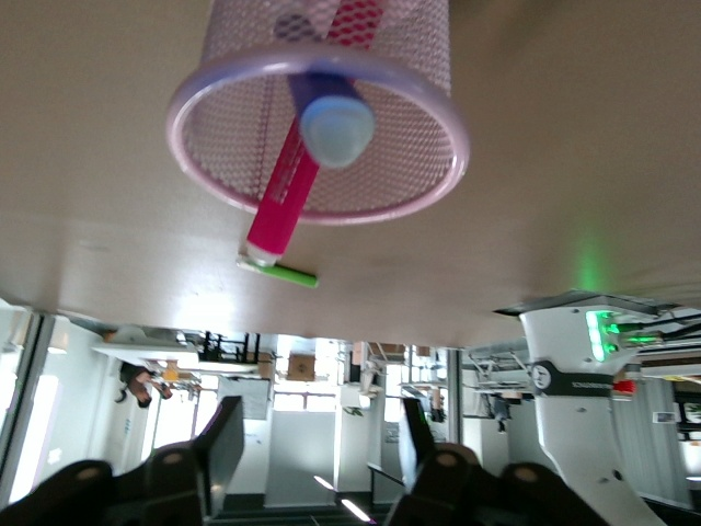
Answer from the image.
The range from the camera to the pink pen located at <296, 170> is 14 centimetres.
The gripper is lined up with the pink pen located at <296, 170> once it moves 1 centimetre left and 9 centimetres up.
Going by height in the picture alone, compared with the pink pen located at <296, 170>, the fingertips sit lower.
